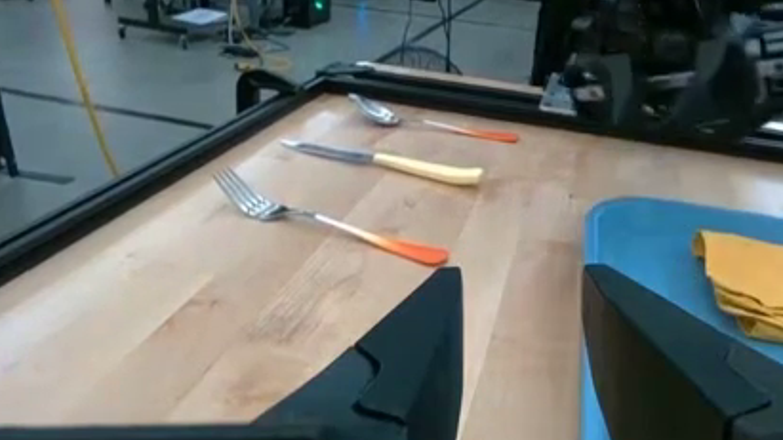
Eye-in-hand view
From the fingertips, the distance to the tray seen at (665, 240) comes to 440 millimetres.
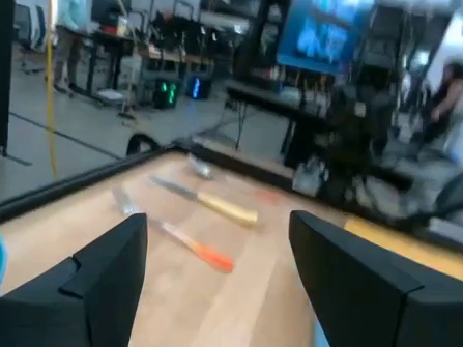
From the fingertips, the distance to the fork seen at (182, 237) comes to 364 millimetres.
